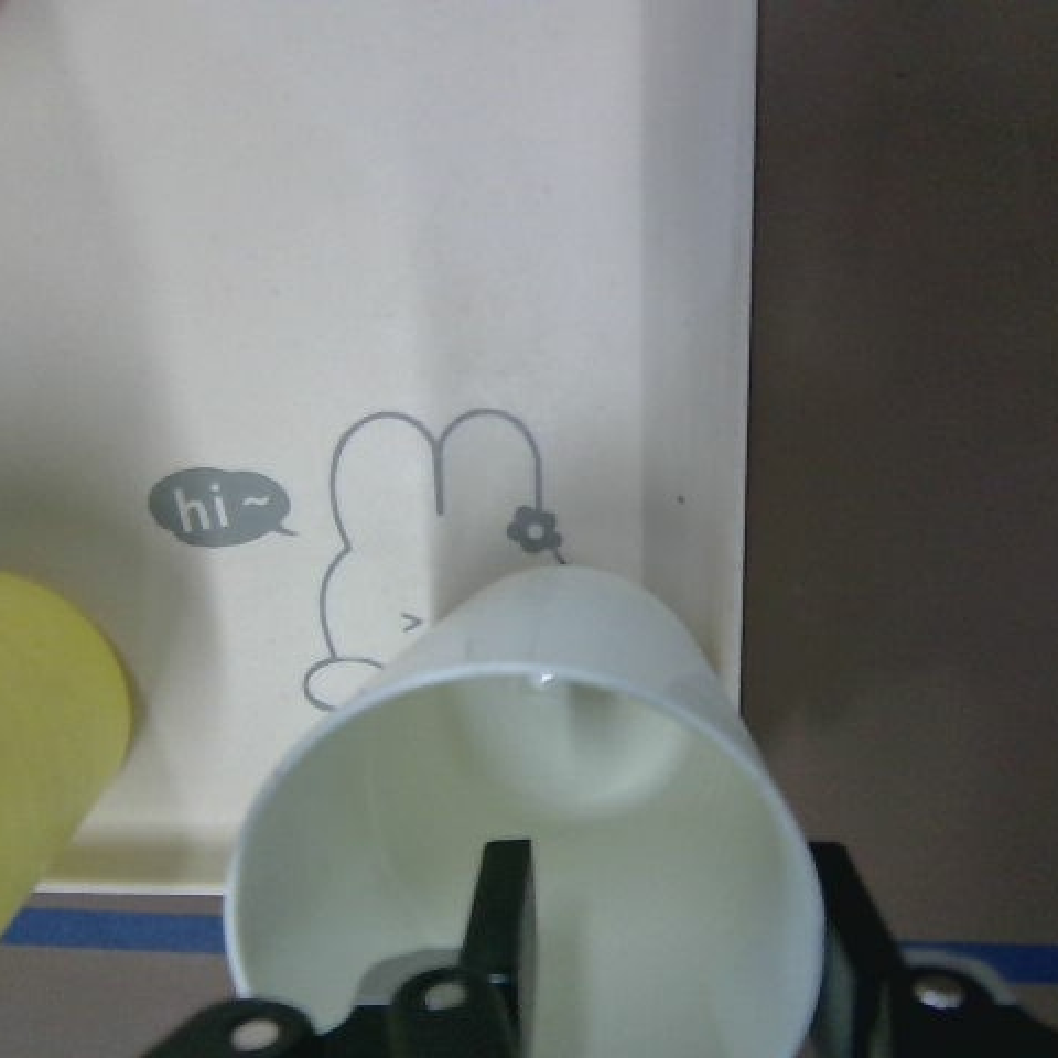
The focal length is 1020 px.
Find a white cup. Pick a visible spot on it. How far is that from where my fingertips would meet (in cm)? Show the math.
Where the fingertips would meet: at (677, 899), depth ≈ 16.0 cm
White cup: at (549, 730), depth ≈ 21.5 cm
Forward = object depth - fingertip depth = 21.5 - 16.0 = 5.5 cm
Right of the fingertips ≈ -2.3 cm
Down from the fingertips ≈ -1.6 cm
Distance = sqrt(forward^2 + right^2 + down^2) = sqrt(5.5^2 + (-2.3)^2 + (-1.6)^2) = 6.2 cm
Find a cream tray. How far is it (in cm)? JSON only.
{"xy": [109, 331], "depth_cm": 19.8}
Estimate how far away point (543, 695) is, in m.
0.21
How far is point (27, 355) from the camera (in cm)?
19.9
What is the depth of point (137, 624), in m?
0.21
